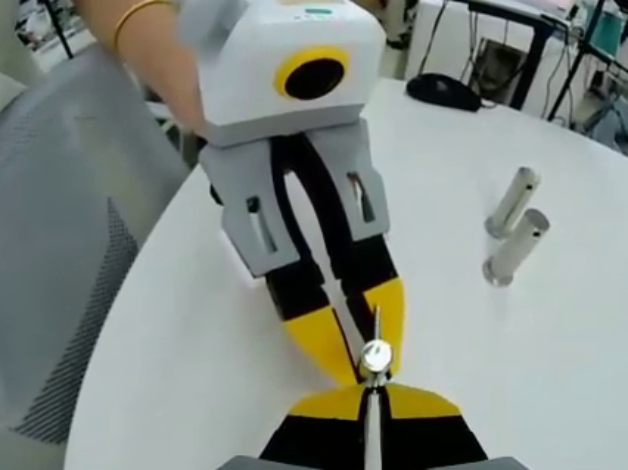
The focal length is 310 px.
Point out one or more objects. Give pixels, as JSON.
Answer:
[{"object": "cotter pin", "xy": [375, 398]}]

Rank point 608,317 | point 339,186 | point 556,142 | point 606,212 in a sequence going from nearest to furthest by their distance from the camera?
point 339,186, point 608,317, point 606,212, point 556,142

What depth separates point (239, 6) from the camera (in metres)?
0.09

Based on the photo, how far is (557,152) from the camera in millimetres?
332

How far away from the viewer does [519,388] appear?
15.2 cm

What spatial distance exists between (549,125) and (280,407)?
21.18 inches

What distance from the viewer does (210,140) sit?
0.13 metres

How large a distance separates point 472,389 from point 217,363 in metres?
0.16

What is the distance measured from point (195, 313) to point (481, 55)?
2.12m

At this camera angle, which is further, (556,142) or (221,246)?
(556,142)

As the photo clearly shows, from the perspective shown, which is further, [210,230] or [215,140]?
[210,230]

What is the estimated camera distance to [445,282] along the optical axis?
20.7 cm

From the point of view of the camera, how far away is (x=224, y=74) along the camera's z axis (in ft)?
0.31

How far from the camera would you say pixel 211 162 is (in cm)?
13.0

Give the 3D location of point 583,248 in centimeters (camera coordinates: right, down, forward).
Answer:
(26.1, 1.0, 22.3)

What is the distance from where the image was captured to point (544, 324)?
0.18 m

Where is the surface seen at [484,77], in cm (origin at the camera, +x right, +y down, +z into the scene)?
(119.5, -119.0, 184.1)

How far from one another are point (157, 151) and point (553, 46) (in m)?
2.05
